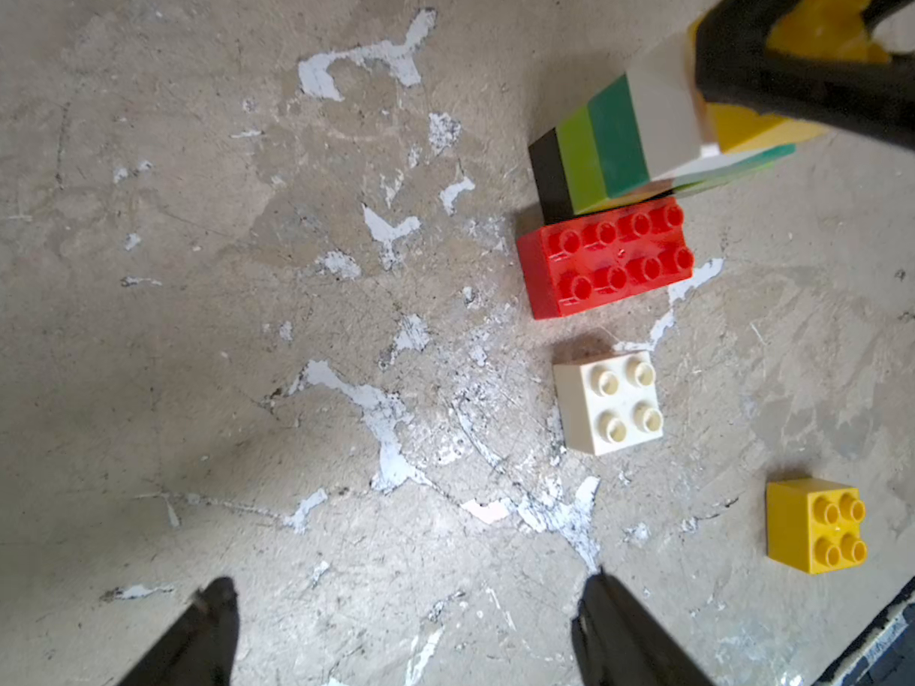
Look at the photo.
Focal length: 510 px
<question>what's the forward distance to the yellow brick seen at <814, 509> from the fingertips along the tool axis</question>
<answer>96 millimeters</answer>
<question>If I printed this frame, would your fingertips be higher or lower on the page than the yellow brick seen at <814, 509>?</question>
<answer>Lower</answer>
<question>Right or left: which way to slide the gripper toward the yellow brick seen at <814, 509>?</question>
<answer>Right</answer>
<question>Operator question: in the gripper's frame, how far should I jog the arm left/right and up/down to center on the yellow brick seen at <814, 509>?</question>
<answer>168 millimeters to the right and 76 millimeters down</answer>
